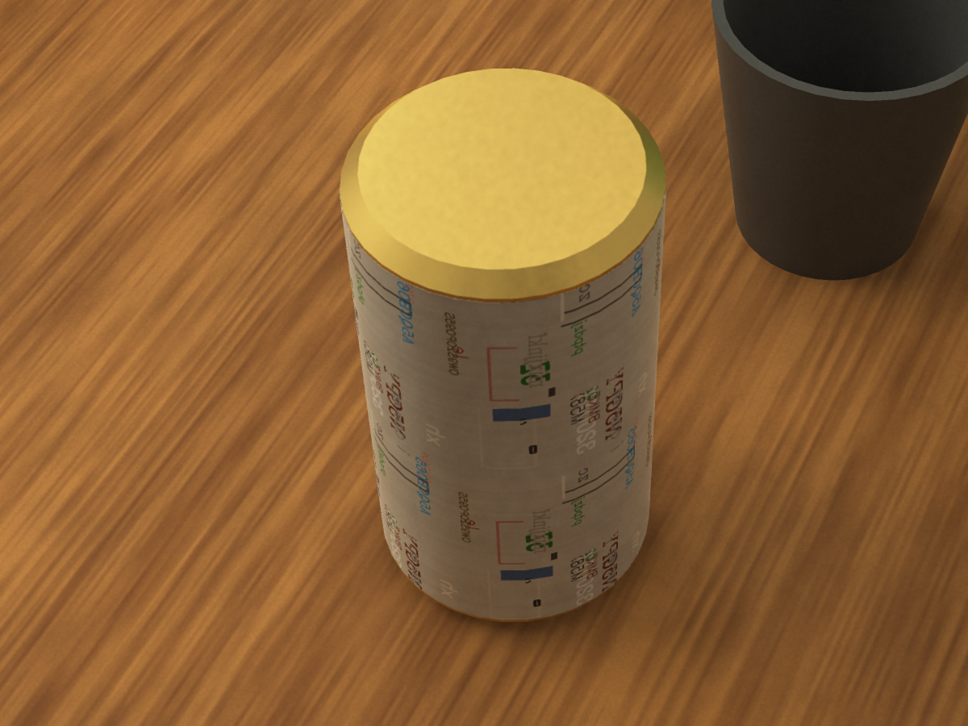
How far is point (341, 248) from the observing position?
0.539 meters

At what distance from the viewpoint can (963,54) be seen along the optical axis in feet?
1.639

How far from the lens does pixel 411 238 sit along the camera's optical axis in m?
0.371

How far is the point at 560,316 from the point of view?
0.372m

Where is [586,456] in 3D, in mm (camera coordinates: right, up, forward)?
(22, -20, 410)

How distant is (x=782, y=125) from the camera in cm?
47.8

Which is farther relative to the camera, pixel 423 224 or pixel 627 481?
pixel 627 481

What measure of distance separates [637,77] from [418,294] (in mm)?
231

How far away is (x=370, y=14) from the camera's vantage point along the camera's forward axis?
0.605m

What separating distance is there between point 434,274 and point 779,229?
0.173m

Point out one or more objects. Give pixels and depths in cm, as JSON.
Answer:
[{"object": "can", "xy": [508, 335], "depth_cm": 37.3}]

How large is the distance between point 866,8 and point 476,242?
0.198 m

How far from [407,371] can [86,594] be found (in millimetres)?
123

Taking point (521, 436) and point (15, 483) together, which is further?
point (15, 483)

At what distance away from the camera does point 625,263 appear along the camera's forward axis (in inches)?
14.67

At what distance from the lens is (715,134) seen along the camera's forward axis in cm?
56.4

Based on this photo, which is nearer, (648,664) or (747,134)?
(648,664)

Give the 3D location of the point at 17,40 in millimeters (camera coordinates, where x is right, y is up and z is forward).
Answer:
(-147, 102, 603)
